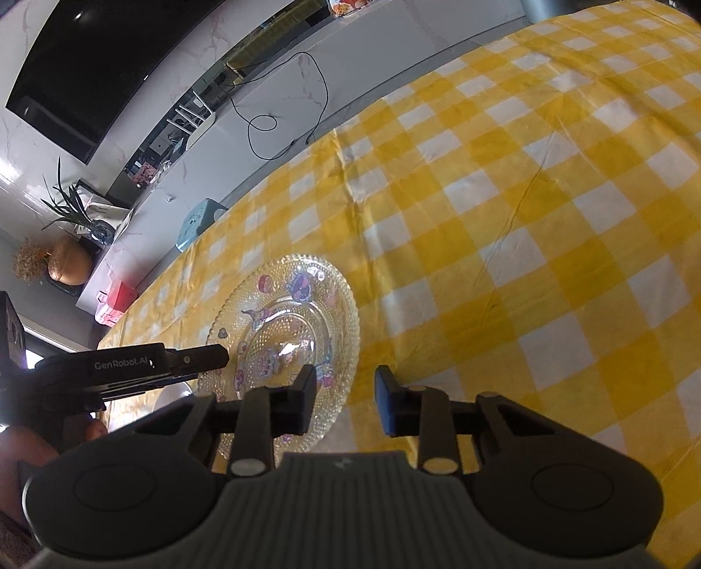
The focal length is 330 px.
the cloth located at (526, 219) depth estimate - 15.6 centimetres
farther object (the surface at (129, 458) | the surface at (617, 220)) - The surface at (617, 220)
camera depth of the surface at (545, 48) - 19.7 centimetres
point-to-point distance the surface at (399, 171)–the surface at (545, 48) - 20.4 centimetres
